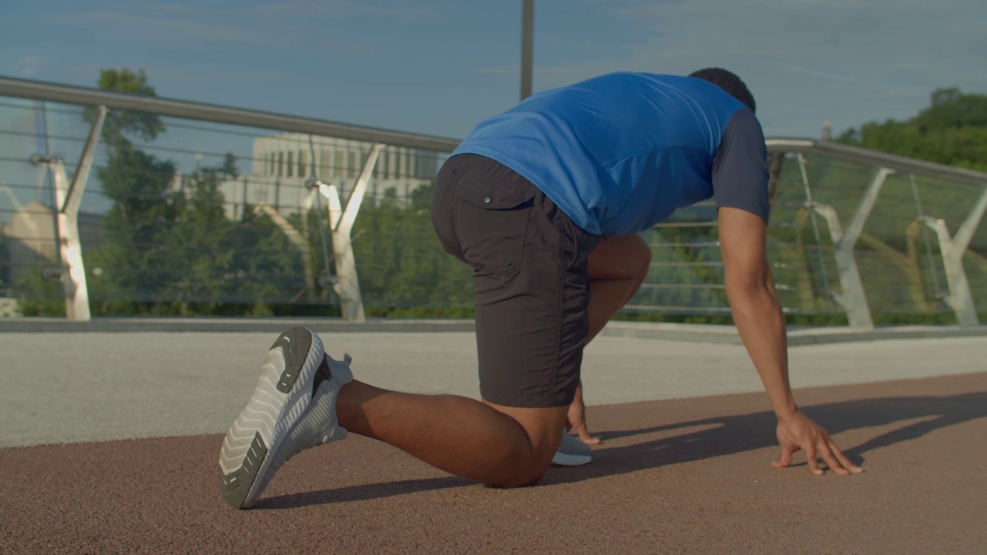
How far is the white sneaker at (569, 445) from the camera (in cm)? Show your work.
Edges: (552, 458), (592, 458)
Actual span across the line of sight ≈ 12.8 cm
Span in the image = 592 - 552 = 40 px
Focal length ≈ 990 px
Depth = focal length × actual span / span in the image = 990 × 12.8 / 40 = 316.8 cm
